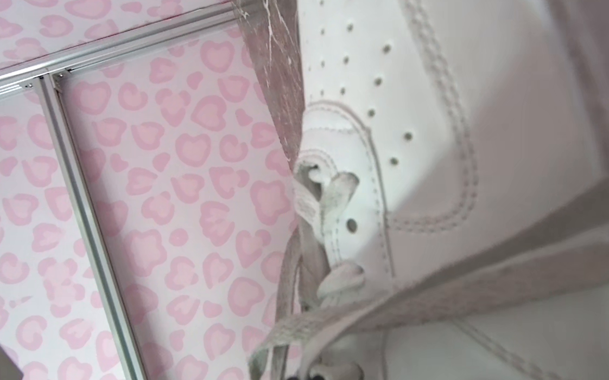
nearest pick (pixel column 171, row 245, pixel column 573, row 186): pixel column 573, row 186
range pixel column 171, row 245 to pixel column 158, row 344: 18 cm
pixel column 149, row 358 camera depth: 71 cm
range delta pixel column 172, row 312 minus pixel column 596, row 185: 65 cm
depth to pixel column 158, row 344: 71 cm
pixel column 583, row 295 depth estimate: 7 cm
